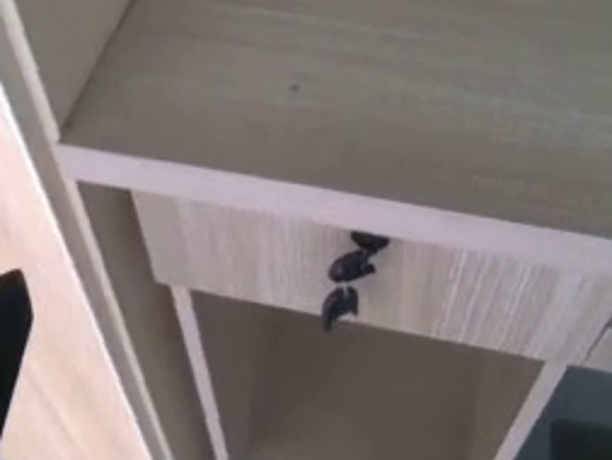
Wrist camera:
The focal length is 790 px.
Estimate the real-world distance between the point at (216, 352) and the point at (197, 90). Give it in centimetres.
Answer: The distance is about 30.9 centimetres.
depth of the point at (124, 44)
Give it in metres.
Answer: Somewhere near 0.475 metres.
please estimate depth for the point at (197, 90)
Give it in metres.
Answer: Approximately 0.452 metres.
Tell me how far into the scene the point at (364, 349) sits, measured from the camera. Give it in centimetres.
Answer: The camera is 100.9 centimetres from the point at (364, 349).
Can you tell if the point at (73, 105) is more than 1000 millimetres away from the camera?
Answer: no
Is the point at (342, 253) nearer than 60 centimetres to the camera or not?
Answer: yes
